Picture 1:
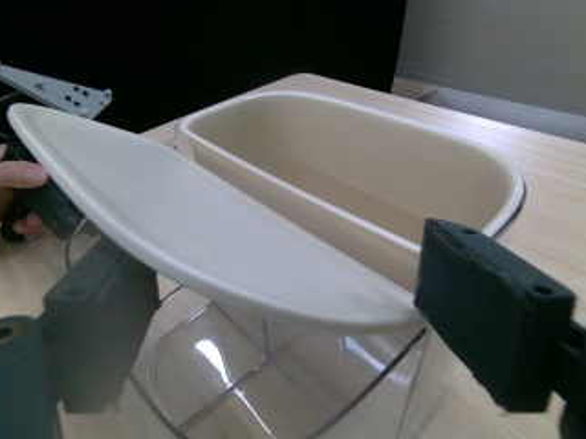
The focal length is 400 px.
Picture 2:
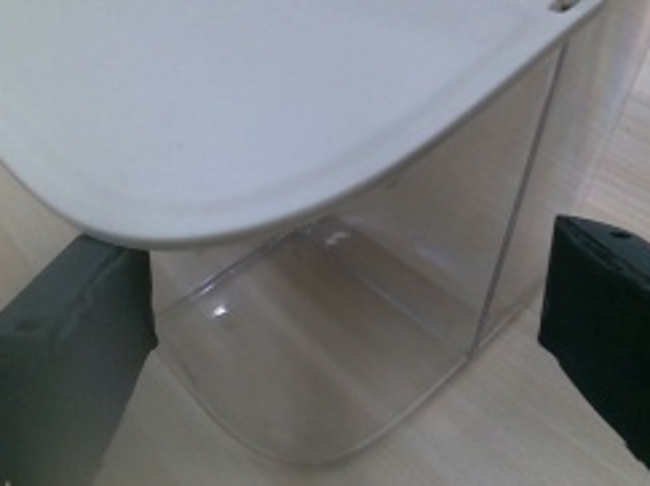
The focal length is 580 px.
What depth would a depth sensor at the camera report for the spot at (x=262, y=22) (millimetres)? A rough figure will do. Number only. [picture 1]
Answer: 1072
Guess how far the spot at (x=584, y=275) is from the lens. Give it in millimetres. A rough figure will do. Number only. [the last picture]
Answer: 91
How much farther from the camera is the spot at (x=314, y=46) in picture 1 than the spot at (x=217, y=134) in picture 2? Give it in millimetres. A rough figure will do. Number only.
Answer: 1148
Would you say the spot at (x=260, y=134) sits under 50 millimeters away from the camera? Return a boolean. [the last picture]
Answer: false
